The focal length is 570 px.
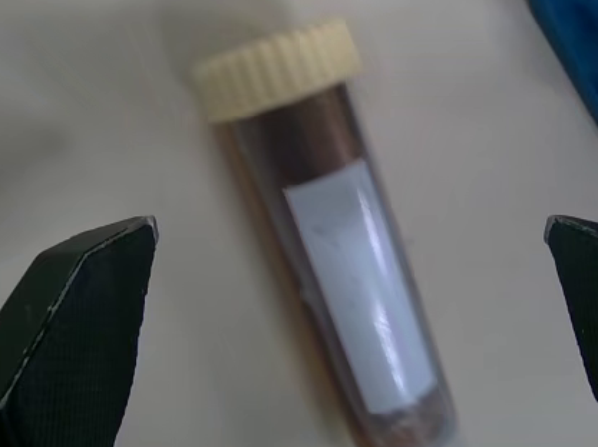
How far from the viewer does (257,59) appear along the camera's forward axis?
0.11 metres

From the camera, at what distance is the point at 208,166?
13.5 cm

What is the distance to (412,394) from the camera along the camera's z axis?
141 millimetres

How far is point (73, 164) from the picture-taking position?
0.12 m

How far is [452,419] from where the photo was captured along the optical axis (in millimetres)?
161

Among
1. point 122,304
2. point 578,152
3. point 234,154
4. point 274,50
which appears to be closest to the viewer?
point 122,304

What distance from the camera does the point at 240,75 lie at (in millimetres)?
114

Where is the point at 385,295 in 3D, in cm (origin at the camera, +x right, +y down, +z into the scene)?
(2.0, 1.7, 13.4)

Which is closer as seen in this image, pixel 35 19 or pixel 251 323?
pixel 35 19

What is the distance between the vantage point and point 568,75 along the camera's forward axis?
0.16 m

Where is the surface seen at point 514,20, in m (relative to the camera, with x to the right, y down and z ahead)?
(0.059, -0.055, 0.150)

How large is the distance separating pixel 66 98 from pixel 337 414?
108 mm

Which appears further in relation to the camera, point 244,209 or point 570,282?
point 244,209

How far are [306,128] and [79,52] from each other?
2.04 inches

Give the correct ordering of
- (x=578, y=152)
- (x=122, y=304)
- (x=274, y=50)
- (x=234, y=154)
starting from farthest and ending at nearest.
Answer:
(x=578, y=152) > (x=234, y=154) > (x=274, y=50) > (x=122, y=304)

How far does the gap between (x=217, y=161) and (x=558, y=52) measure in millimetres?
97

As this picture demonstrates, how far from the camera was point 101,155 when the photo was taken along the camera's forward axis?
127 millimetres

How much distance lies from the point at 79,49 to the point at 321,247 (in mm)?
68

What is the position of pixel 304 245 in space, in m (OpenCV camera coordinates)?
(0.002, 0.005, 0.128)

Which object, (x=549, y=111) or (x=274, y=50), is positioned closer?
(x=274, y=50)

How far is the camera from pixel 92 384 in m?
0.07

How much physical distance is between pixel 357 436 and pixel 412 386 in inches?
0.80
